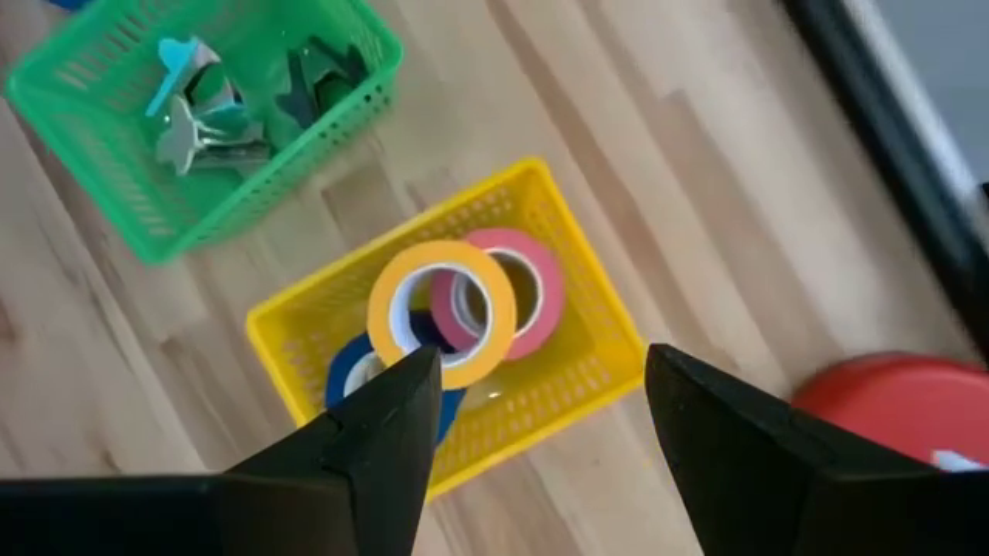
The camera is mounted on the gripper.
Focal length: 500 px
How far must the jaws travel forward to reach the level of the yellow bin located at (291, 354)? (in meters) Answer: That'd be 0.112m.
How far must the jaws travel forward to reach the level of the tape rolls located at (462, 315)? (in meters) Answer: That'd be 0.113m.
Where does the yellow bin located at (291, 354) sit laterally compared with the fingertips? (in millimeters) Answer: That's 111mm to the left.
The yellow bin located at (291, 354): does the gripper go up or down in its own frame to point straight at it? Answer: Go down.
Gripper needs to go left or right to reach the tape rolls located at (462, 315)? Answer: Should be left.
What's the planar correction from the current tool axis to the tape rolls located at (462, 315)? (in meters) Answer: It's 0.029m to the left and 0.040m down.
